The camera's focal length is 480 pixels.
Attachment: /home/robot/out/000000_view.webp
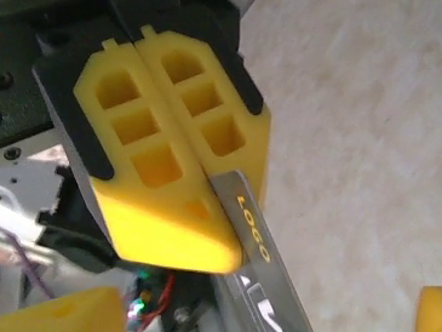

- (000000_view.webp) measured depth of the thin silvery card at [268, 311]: 11.9 cm
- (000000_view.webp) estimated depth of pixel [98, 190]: 11.4 cm
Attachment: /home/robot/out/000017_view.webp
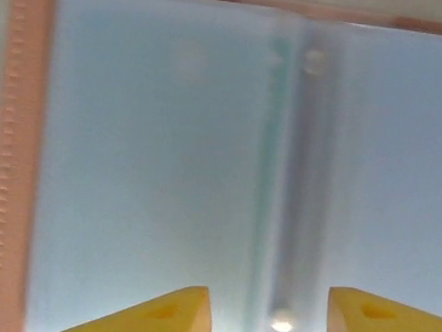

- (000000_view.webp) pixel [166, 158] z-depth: 12.2 cm
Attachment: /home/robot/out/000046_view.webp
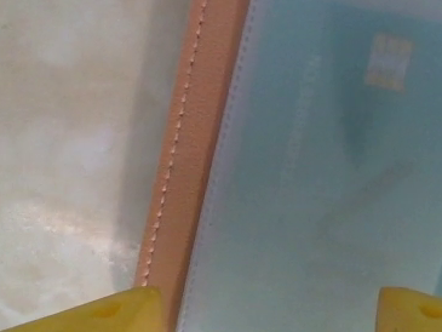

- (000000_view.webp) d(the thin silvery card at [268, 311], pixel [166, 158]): 4.5 cm
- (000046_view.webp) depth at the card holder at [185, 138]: 10.8 cm
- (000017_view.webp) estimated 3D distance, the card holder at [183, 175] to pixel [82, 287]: 4.0 cm
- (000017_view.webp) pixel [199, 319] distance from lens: 8.2 cm
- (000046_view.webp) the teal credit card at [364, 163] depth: 9.9 cm
